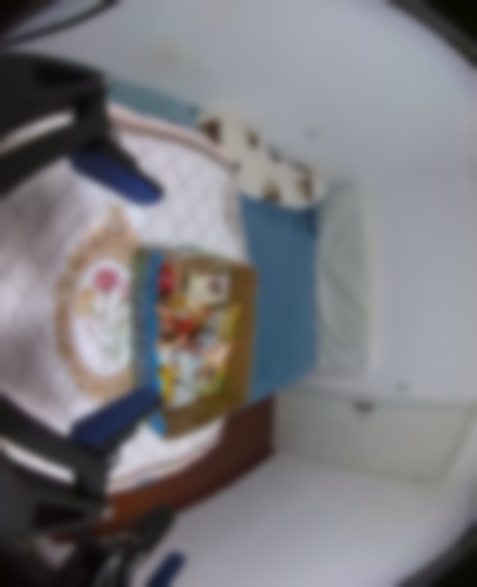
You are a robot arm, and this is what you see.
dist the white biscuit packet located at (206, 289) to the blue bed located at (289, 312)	1.003 meters
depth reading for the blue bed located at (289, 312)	1.382 meters
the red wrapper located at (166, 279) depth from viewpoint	0.400 meters
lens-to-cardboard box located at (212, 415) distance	0.442 meters
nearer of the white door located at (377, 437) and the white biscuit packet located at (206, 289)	the white biscuit packet
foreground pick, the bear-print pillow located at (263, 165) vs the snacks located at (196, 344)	the snacks
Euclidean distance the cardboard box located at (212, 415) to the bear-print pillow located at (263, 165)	1.222 meters
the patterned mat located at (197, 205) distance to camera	0.464 meters
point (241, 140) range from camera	0.953 meters
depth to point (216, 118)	0.820 meters
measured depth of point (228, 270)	0.527 meters
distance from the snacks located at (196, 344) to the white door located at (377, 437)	1.843 meters
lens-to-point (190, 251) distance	0.466 meters
